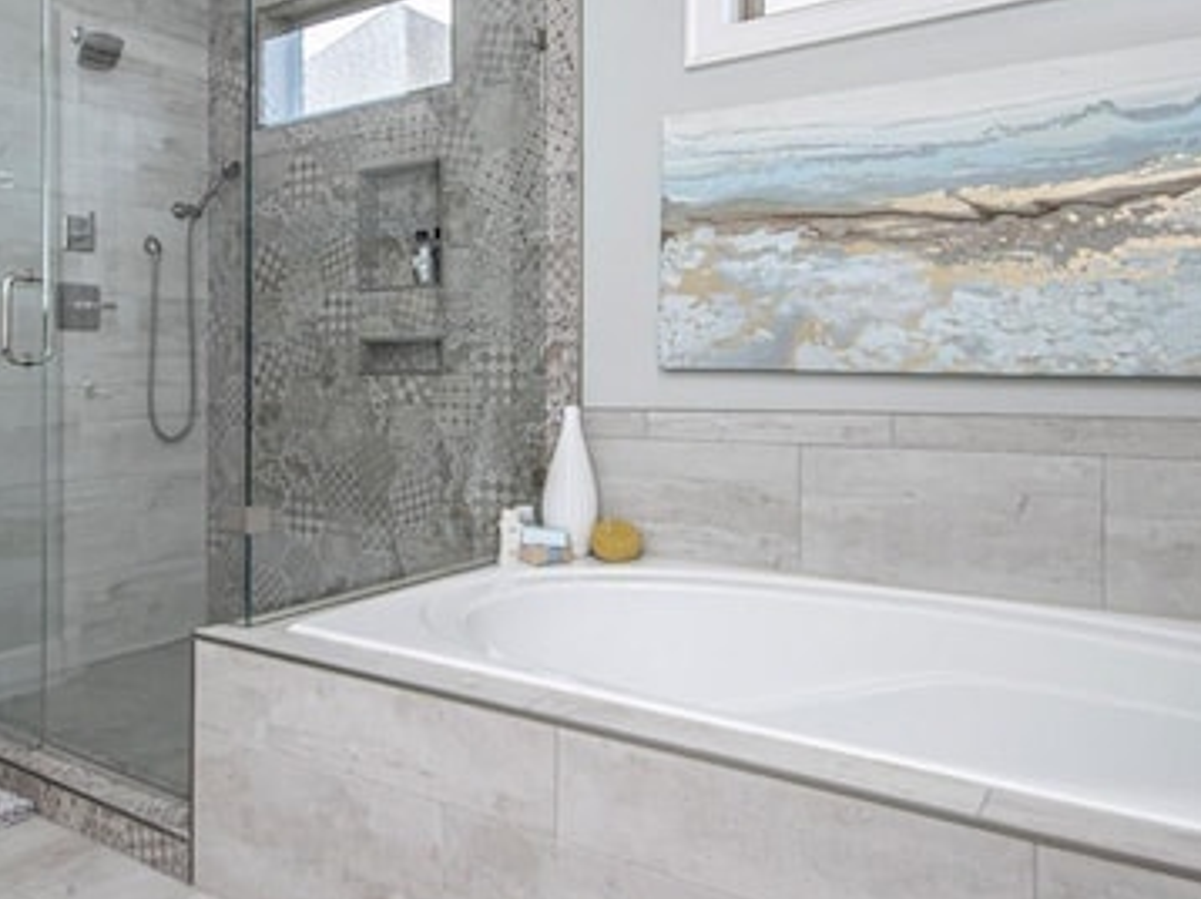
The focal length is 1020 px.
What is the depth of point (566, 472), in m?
2.63
